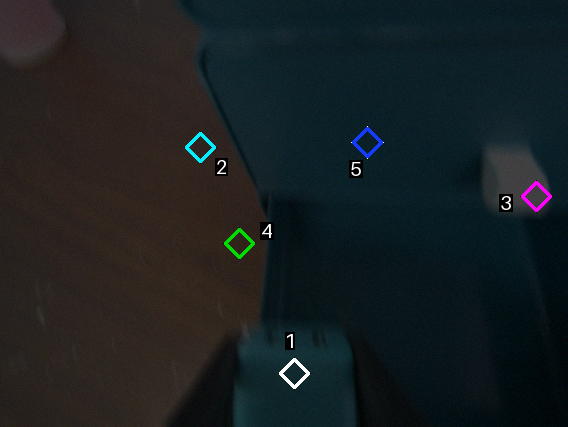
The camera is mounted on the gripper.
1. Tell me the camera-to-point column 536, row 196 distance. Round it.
I'd say 0.07 m.
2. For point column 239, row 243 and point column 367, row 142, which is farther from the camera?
Point column 239, row 243 is further away.
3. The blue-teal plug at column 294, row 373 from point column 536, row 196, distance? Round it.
About 0.09 m apart.
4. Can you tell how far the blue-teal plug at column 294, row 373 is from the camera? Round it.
It's roughly 0.07 m from the lens.
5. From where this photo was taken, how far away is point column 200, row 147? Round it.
Maybe 0.24 m.
